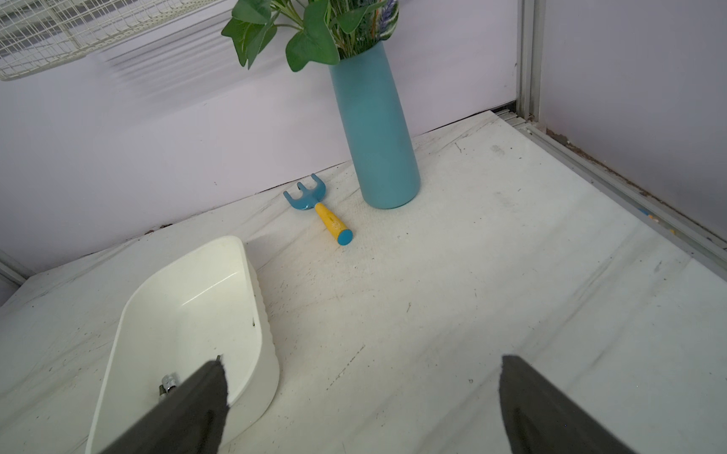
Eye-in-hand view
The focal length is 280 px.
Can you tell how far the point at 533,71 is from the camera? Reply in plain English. The distance between the lens and the point at 533,71 is 52.1 centimeters.
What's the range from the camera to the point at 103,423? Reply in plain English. From the viewpoint of this photo, the point at 103,423 is 26.7 centimeters away.
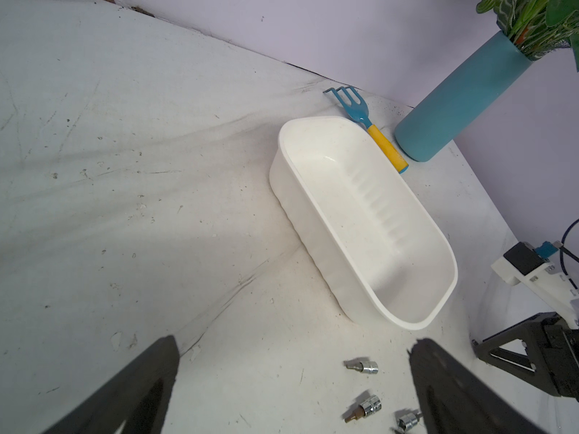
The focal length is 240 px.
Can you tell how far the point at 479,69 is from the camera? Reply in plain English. The distance between the lens and the point at 479,69 is 38.0 centimeters.
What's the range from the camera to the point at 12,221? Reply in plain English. From the viewpoint of this photo, the point at 12,221 is 18.9 centimeters away.
